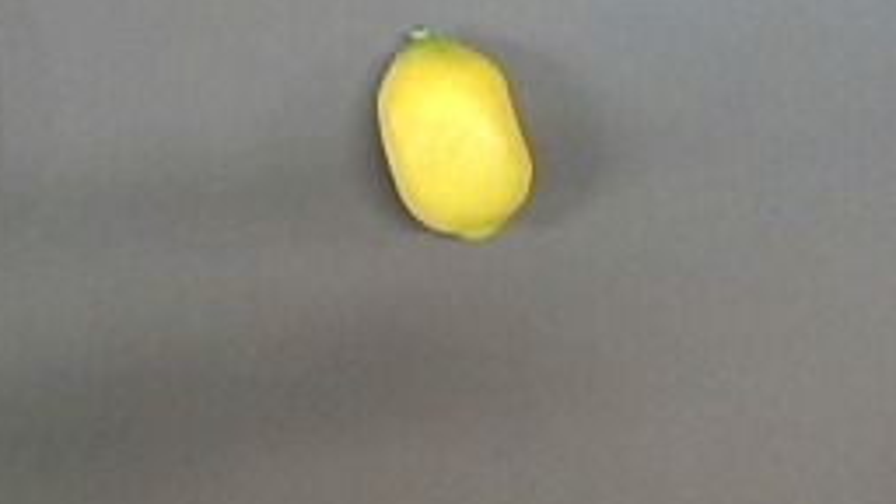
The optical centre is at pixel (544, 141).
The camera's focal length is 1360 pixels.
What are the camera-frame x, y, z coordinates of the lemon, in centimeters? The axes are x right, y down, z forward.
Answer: (-3.4, 1.1, 55.9)
